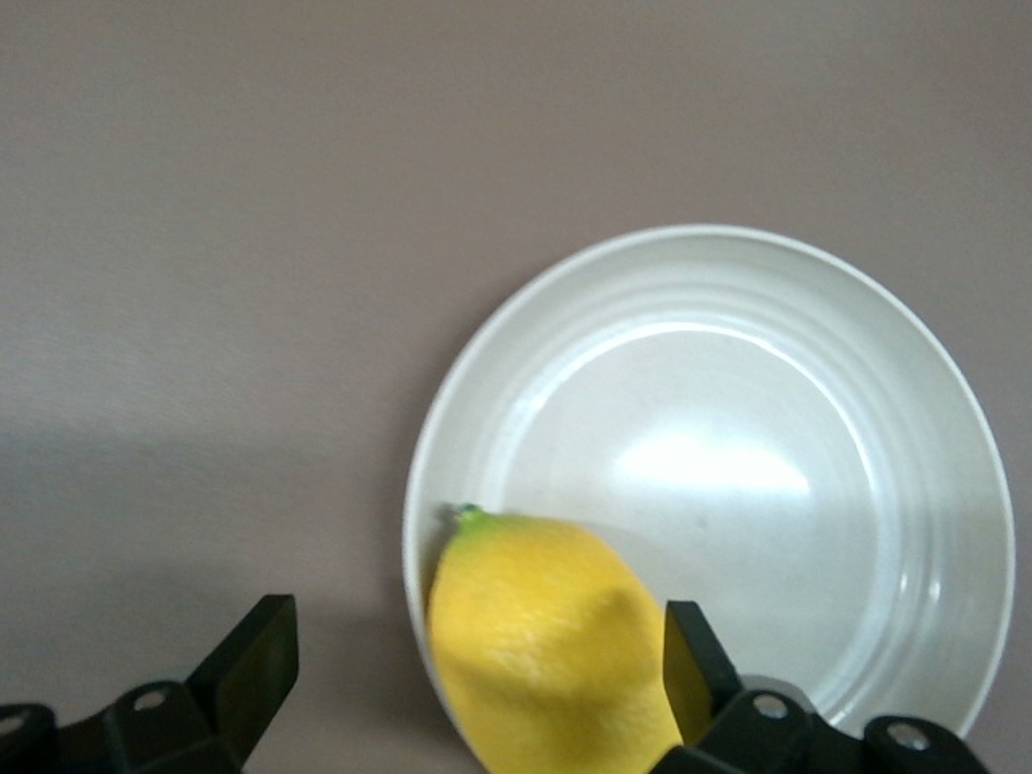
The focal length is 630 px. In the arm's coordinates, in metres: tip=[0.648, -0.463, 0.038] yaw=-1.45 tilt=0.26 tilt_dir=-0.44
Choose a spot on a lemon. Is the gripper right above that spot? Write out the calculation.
Lemon: at (542, 628)
Going straight down, the gripper lands at: (481, 630)
Gap right in the image ≈ 0.015 m
Gap up in the image ≈ 0.003 m
Image right, in the arm's axes = (cos(yaw), sin(yaw)) = (cos(-1.45), sin(-1.45)) = (0.121, -0.993)
Image up, in the arm's axes = (-sin(yaw), cos(yaw)) = (0.993, 0.121)
Move = gap right × image right + gap up × image up = 0.015 × (0.121, -0.993) + 0.003 × (0.993, 0.121) = (0.005, -0.015) m
New position = tip + move = (0.648, -0.463) + (0.005, -0.015) = (0.653, -0.478) m
Length of the move = √(0.005² + (-0.015)²) = 0.016 m
Lined up (within 0.02 m)? 0.016 < 0.02, so yes
